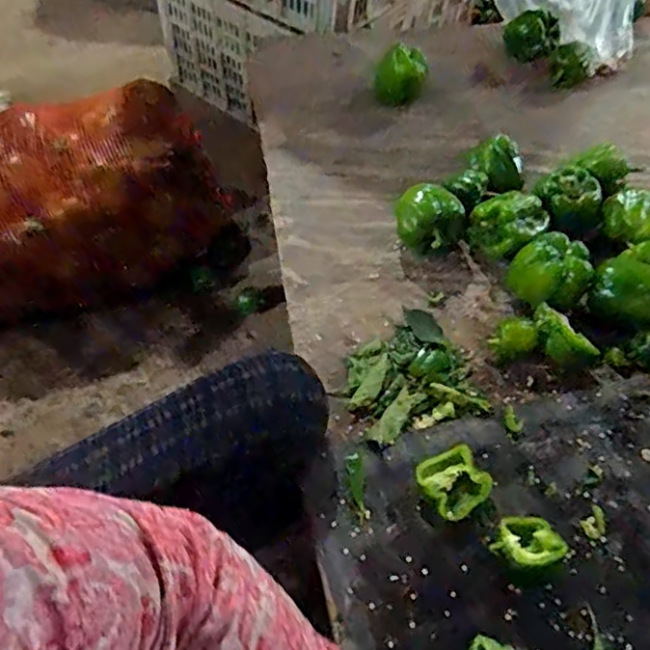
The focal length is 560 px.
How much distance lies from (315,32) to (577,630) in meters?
1.017

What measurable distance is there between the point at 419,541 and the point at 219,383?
0.715 ft

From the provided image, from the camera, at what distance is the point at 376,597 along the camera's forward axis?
0.453m

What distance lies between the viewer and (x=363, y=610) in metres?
0.446

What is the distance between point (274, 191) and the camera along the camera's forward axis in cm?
73.3

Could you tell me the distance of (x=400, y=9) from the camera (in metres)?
1.173

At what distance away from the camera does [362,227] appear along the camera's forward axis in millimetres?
714

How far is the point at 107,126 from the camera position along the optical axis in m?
0.913

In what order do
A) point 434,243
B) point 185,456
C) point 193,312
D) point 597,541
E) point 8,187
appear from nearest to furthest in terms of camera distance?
point 185,456 < point 597,541 < point 434,243 < point 8,187 < point 193,312

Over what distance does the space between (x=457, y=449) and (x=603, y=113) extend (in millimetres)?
645

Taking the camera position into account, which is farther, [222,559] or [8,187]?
[8,187]

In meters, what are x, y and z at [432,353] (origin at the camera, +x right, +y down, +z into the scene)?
(0.114, 0.030, 0.596)

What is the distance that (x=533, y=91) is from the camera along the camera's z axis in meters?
0.929

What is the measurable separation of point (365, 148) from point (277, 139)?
12.7cm

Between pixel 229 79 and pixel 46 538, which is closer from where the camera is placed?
pixel 46 538

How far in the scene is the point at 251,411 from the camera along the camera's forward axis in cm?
44.5

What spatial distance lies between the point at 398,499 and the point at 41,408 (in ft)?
2.240

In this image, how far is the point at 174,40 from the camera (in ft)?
4.327

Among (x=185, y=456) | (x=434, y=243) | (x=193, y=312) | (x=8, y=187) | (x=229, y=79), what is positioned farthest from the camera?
(x=229, y=79)

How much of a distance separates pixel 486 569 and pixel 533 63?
0.812 metres

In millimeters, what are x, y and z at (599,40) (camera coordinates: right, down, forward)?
(443, -460, 905)

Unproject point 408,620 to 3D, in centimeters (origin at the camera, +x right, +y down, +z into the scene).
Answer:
(6.6, 23.4, 44.4)

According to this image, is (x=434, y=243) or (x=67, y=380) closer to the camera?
(x=434, y=243)
